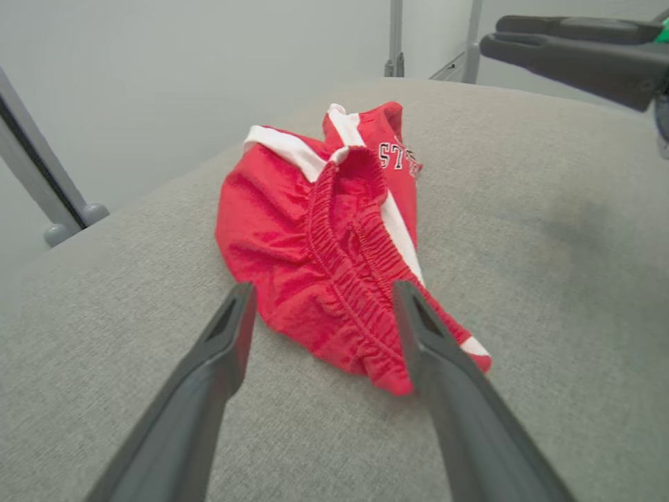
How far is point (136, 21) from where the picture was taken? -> 55.9 cm.
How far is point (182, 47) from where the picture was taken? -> 63.2 cm.
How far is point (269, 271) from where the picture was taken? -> 20.5 cm.
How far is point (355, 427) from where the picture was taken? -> 16.1 cm.
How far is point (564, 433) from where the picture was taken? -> 15.9 cm.
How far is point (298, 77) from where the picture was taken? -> 87.5 cm.
